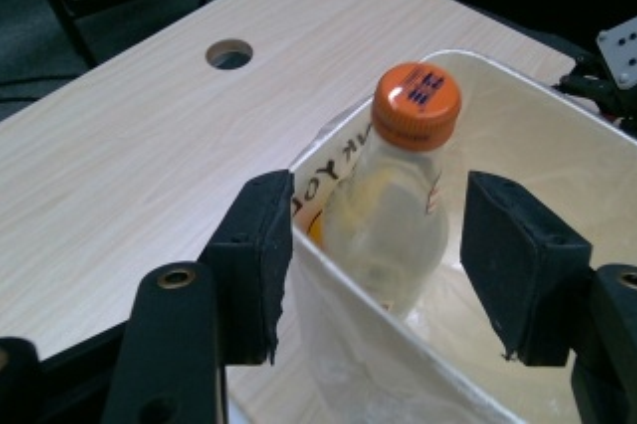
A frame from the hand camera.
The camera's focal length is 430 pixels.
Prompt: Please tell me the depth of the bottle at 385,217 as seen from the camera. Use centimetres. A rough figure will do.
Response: 17 cm

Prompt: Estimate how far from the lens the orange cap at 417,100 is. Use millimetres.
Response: 138 mm

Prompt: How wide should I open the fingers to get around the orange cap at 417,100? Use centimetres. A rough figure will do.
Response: 3 cm

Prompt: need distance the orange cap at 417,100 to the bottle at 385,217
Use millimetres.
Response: 51 mm

